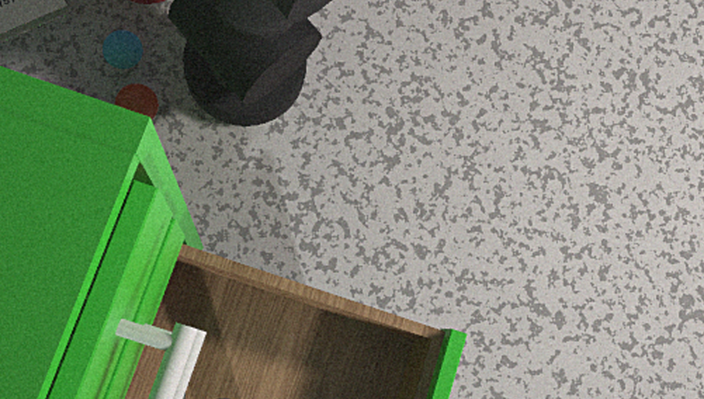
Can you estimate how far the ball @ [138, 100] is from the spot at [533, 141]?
42 cm
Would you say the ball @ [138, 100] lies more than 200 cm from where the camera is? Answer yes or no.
no
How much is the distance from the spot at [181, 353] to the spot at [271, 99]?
51 cm
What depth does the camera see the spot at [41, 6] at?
91 cm
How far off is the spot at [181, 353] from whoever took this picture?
43 cm
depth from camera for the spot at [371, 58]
97 cm
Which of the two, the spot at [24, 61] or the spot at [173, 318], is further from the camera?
the spot at [24, 61]
